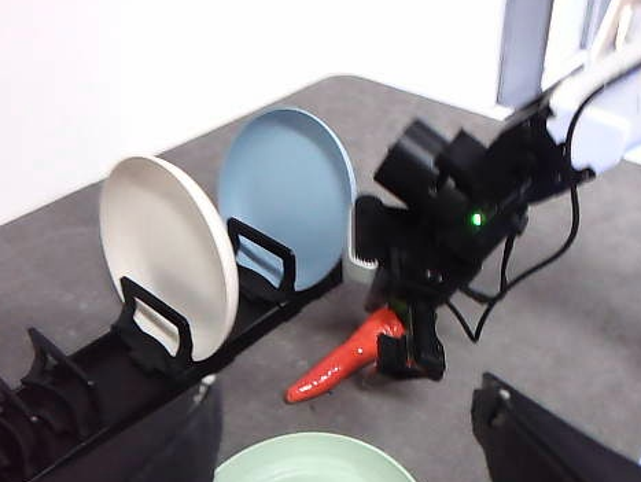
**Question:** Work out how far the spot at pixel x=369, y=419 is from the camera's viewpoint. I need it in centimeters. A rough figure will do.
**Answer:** 57 cm

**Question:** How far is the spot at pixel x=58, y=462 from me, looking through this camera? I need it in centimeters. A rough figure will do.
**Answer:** 53 cm

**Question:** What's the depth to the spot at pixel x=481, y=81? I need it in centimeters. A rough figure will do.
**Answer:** 187 cm

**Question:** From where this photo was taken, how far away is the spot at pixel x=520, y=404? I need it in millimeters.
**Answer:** 112 mm

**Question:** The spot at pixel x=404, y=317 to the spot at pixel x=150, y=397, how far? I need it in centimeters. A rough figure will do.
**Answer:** 25 cm

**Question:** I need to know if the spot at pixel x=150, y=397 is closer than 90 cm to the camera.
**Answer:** Yes

